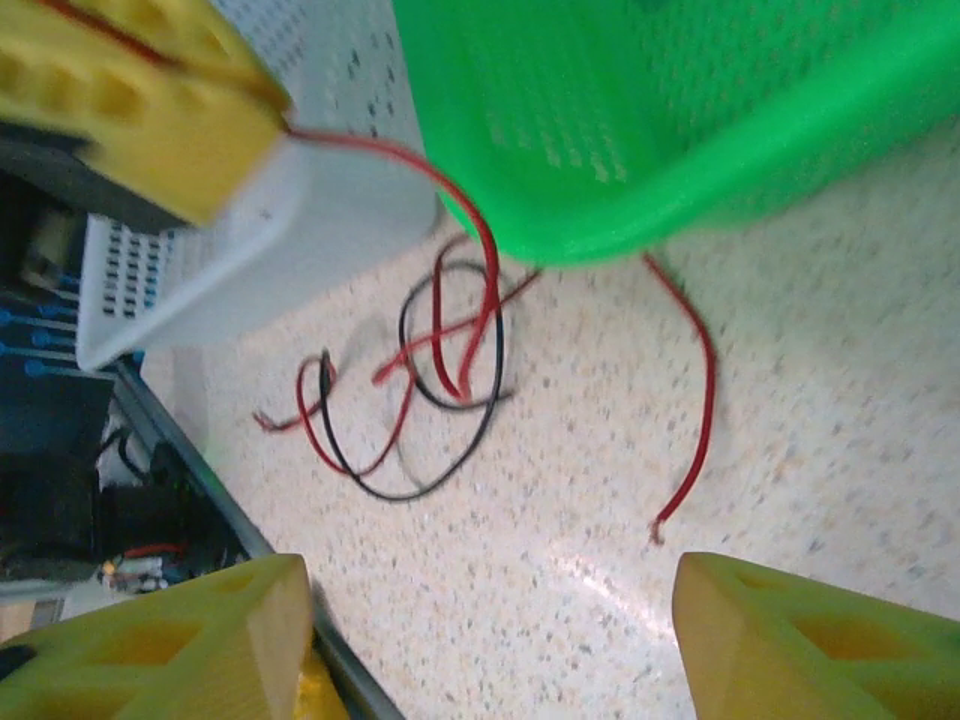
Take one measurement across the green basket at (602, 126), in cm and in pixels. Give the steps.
True size ≈ 14.7 cm
Edge pixels: (423, 132), (921, 132)
Size in the image = 921 − 423 = 498 px
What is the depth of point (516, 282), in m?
0.28
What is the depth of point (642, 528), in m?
0.22
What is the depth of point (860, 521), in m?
0.17
